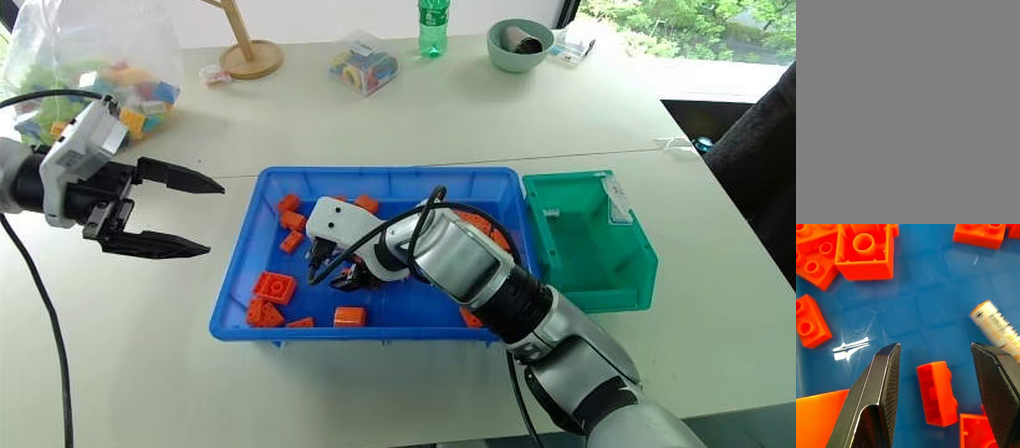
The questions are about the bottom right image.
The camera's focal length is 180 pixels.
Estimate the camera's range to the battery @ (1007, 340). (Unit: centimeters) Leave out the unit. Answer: 10.8
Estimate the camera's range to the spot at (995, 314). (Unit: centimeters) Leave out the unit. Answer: 11.2
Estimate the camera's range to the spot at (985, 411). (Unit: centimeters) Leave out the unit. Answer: 8.8
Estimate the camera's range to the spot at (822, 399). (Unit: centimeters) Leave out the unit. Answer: 8.8
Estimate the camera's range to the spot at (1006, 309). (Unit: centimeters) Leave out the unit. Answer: 12.6
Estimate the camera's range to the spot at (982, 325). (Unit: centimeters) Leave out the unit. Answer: 11.5
